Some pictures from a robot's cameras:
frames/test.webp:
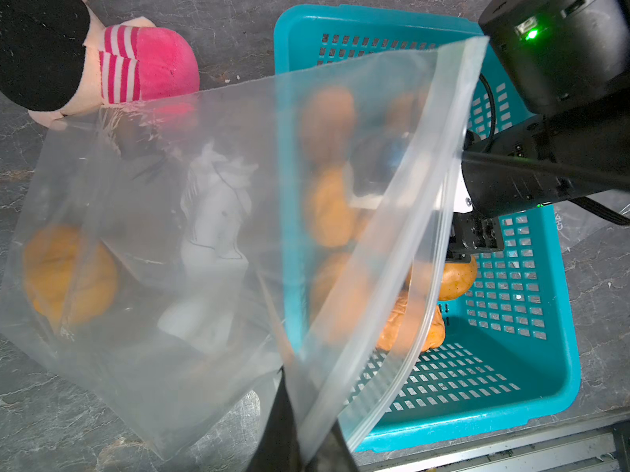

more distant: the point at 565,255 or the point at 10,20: the point at 565,255
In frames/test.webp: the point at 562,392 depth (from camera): 24.1 centimetres
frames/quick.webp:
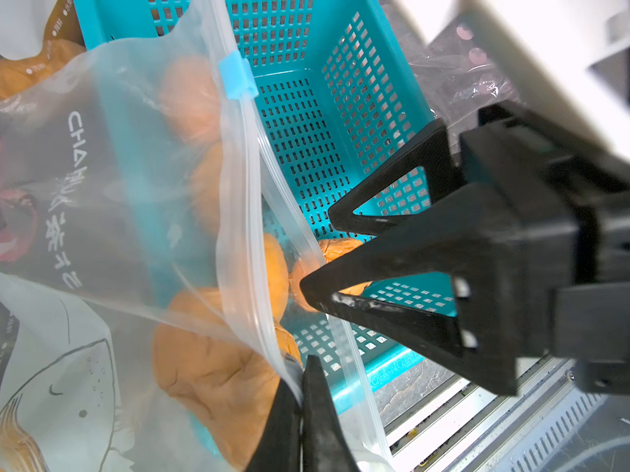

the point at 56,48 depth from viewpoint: 19.2 centimetres
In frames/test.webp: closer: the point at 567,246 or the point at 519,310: the point at 519,310
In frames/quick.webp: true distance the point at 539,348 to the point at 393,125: 24.2 centimetres
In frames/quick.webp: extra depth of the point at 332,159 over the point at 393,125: 5.3 centimetres
